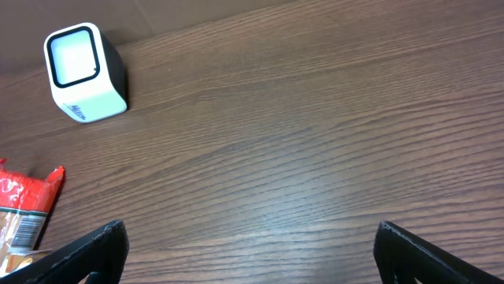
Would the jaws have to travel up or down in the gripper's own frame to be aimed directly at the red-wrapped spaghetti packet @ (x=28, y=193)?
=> Move down.
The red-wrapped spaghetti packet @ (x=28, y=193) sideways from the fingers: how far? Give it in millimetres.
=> I'd say 294mm to the left.
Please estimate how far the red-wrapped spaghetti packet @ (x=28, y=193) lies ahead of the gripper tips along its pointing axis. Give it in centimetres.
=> 20.1cm in the pointing direction.
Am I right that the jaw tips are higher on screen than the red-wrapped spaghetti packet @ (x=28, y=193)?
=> No.
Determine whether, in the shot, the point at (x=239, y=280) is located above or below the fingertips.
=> In the shot, the point at (x=239, y=280) is below the fingertips.
